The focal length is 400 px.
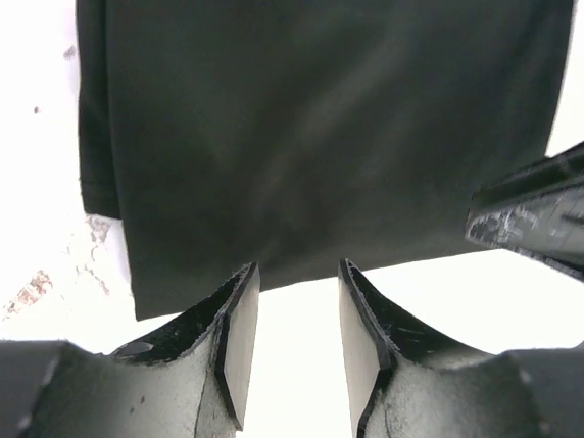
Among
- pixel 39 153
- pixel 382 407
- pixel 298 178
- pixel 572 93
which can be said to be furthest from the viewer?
pixel 572 93

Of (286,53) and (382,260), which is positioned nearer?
(286,53)

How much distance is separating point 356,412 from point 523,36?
0.223 m

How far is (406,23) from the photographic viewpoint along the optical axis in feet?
0.617

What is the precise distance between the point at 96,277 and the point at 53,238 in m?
0.023

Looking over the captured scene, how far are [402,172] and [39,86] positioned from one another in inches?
6.46

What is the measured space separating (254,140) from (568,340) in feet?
1.188

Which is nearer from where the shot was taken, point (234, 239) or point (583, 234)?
point (583, 234)

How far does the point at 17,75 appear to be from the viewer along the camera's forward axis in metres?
0.134

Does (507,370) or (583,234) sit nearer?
(507,370)

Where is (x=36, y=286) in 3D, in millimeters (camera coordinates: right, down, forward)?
(-99, 26, 156)

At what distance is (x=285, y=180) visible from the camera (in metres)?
0.188

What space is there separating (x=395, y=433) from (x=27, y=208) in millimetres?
146

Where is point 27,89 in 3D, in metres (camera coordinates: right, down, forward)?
(-0.090, -0.044, 0.136)

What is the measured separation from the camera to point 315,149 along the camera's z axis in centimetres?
18.9

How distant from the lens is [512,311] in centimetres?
30.5

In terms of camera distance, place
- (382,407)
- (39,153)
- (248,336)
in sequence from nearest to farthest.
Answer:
(382,407), (248,336), (39,153)

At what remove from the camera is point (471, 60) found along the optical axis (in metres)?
0.211

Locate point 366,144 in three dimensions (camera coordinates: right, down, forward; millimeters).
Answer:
(37, -37, 198)

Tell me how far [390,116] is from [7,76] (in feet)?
0.519

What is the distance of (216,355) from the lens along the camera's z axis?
79 mm

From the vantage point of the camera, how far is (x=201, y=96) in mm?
160

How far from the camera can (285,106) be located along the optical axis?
0.176 m
